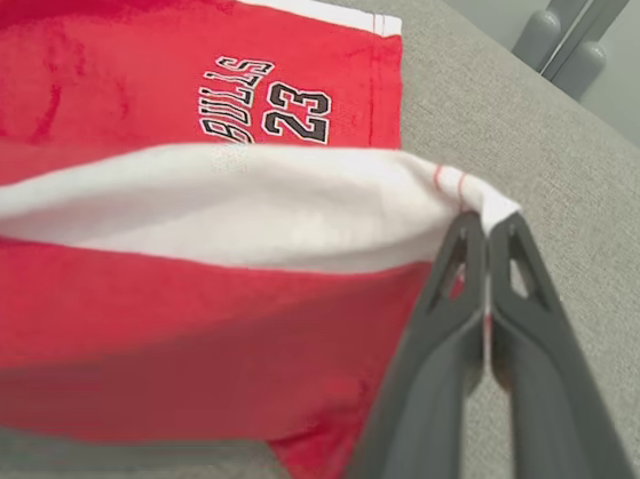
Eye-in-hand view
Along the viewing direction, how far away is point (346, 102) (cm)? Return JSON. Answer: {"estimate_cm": 31.0}
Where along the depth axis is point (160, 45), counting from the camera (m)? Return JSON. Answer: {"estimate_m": 0.300}
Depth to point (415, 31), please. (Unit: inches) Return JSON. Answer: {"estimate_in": 14.3}
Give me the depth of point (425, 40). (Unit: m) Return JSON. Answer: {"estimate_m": 0.361}
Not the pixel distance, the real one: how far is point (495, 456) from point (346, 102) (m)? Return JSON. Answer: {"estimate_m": 0.192}
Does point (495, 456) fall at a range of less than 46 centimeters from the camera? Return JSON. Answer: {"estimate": true}
